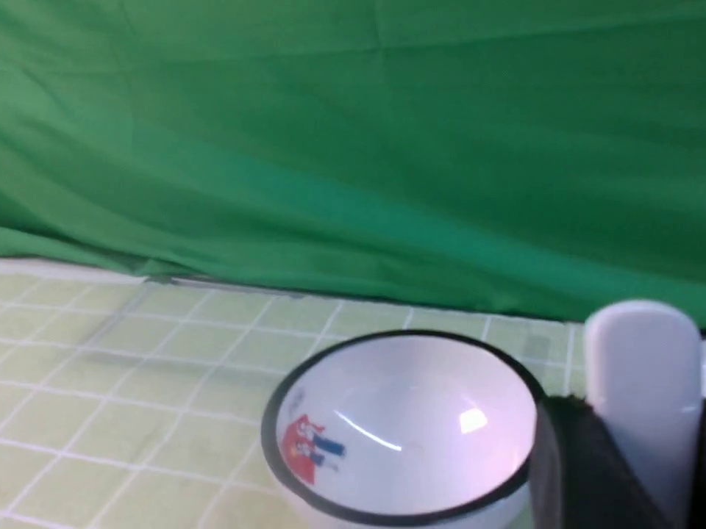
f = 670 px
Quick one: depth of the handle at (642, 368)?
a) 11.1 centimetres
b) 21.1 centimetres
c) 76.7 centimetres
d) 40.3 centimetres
a)
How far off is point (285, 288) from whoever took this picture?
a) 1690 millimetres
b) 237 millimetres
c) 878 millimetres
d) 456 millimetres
d)
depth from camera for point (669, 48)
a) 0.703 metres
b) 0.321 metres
b)
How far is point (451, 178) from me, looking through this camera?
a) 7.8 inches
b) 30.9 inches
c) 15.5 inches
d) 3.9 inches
c)
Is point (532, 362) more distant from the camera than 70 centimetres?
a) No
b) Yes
a)
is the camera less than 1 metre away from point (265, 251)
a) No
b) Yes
b)
